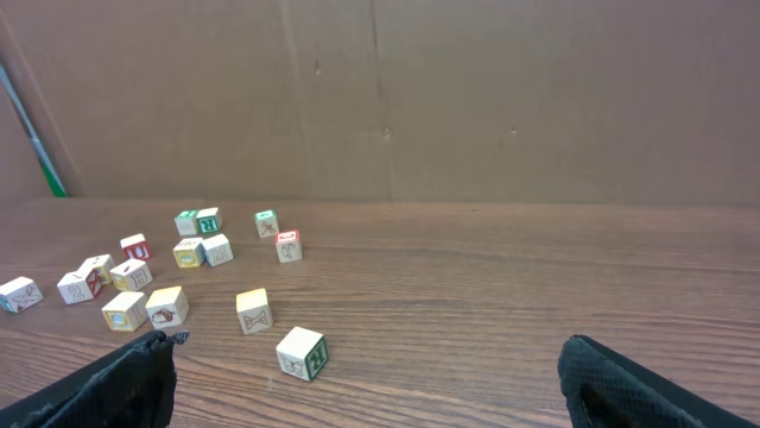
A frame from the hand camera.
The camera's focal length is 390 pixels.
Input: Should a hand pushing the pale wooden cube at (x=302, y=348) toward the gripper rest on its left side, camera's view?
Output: yes
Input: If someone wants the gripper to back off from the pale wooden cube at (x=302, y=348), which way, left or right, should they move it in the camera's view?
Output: right
